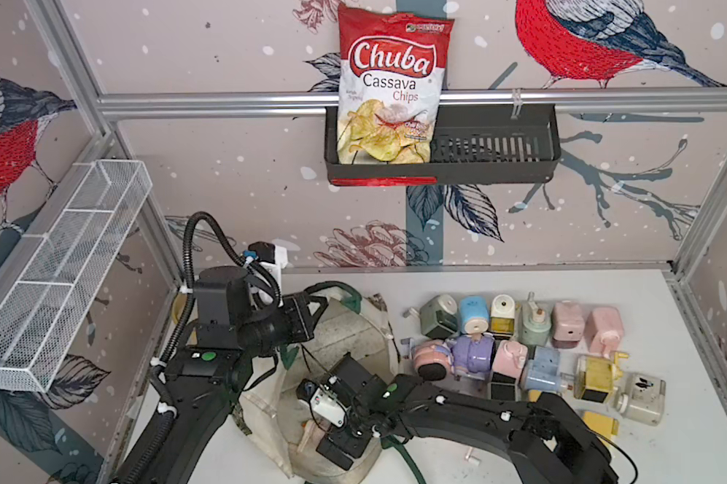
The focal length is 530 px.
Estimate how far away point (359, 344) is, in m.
1.048
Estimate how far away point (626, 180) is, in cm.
111.5
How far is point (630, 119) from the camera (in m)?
1.007
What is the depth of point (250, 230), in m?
1.194
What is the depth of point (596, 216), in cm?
118.6
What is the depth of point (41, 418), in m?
0.830
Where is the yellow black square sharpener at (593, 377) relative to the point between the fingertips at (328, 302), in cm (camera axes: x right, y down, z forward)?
47.2, 13.7, 17.3
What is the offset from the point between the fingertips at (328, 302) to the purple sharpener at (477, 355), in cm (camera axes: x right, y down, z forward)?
25.8, 9.7, 19.3
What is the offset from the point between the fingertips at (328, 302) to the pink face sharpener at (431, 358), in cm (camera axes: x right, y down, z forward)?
16.8, 10.2, 17.7
